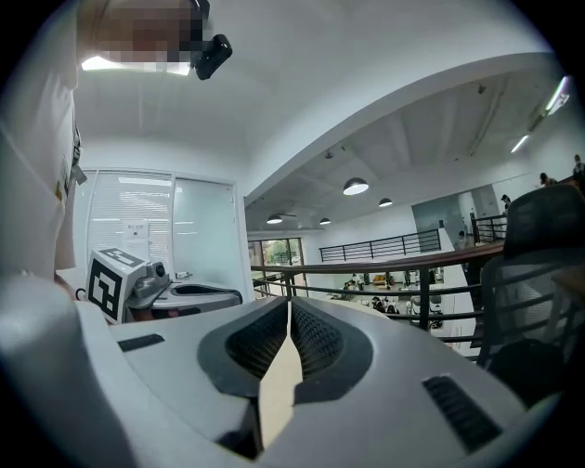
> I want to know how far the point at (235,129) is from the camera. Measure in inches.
88.8 inches
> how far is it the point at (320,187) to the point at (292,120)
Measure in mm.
3807 millimetres
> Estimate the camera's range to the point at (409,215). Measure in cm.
509.1 centimetres
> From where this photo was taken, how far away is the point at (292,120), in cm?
145.4 centimetres
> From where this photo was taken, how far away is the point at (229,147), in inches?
86.2 inches
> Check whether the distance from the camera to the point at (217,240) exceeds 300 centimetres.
no
